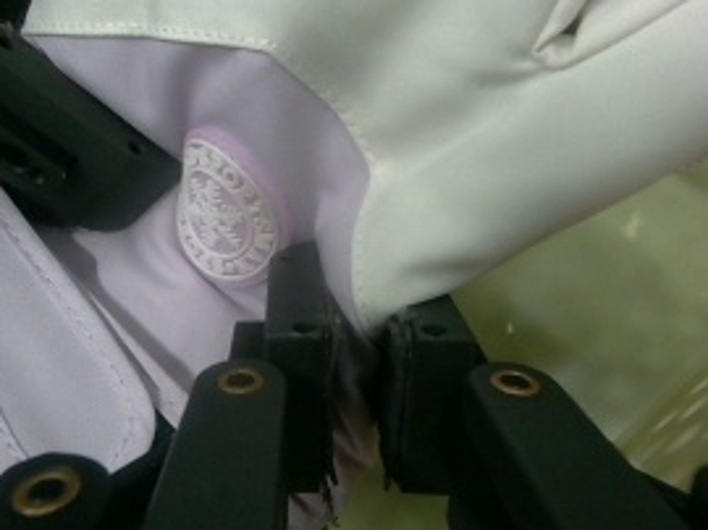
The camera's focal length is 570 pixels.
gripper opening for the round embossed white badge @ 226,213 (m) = 0.019
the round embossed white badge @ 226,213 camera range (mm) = 107
